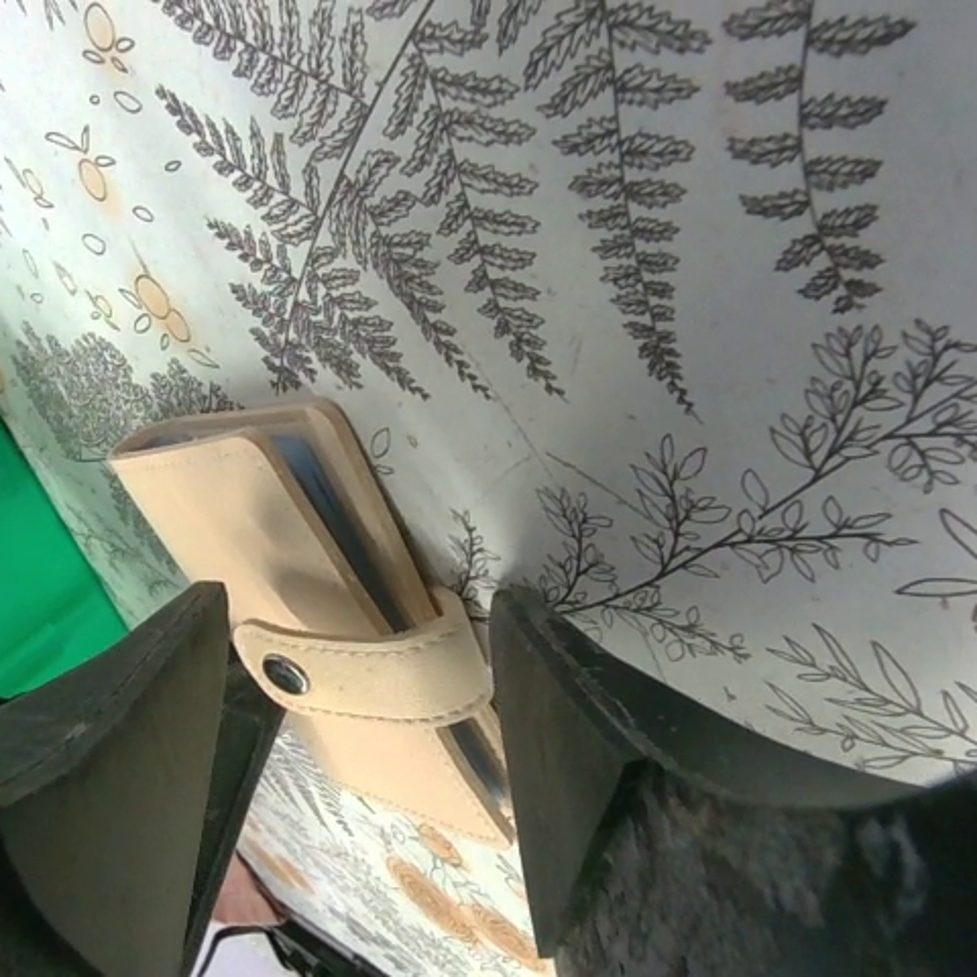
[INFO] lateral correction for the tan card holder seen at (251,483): left
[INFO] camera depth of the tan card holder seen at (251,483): 15 cm
